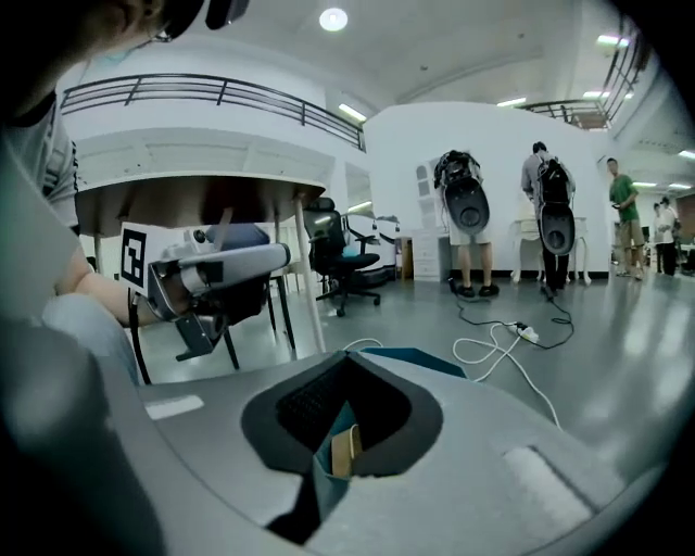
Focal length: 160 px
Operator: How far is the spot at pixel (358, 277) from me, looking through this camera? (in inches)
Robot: Approximately 84.4 in.
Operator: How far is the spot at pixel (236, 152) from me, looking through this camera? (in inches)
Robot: Approximately 87.4 in.
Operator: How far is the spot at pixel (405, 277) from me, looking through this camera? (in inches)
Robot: Approximately 93.3 in.
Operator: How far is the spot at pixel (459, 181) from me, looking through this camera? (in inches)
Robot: Approximately 41.0 in.
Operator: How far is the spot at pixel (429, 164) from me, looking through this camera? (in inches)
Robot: Approximately 83.3 in.
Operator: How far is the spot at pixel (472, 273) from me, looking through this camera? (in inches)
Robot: Approximately 81.4 in.
